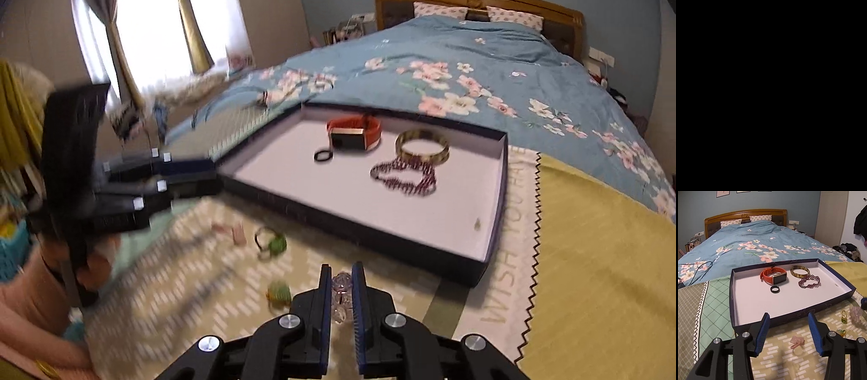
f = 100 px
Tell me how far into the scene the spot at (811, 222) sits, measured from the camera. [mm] 2162 mm.
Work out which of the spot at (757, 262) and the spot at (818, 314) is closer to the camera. The spot at (818, 314).
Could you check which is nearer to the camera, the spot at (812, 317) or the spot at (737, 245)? The spot at (812, 317).
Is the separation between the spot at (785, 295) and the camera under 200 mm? No.
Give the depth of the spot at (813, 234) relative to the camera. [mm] 2398 mm.
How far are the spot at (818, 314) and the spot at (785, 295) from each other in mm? 88 mm.
